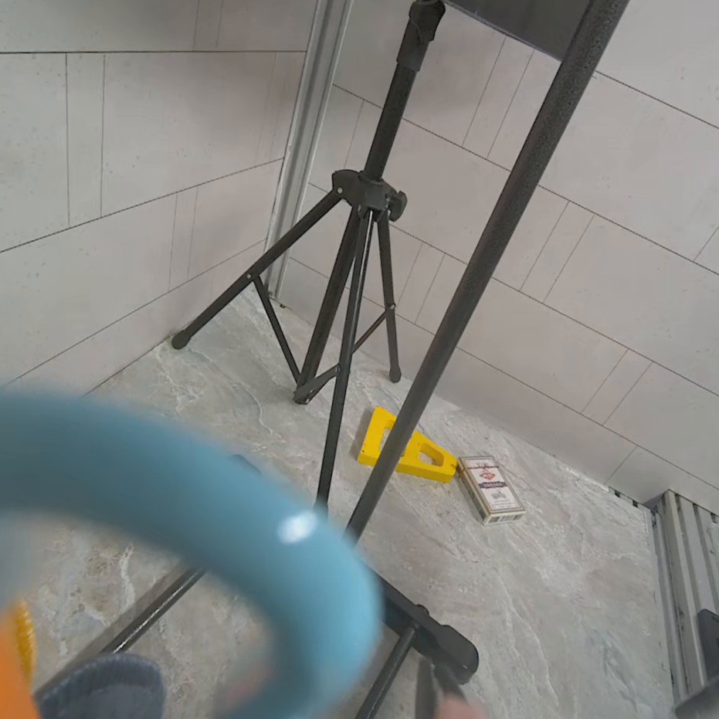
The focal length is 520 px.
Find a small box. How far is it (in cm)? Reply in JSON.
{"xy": [481, 474], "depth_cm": 69.2}
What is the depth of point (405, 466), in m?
0.661
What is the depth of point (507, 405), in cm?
85.7
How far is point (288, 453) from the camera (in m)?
0.614
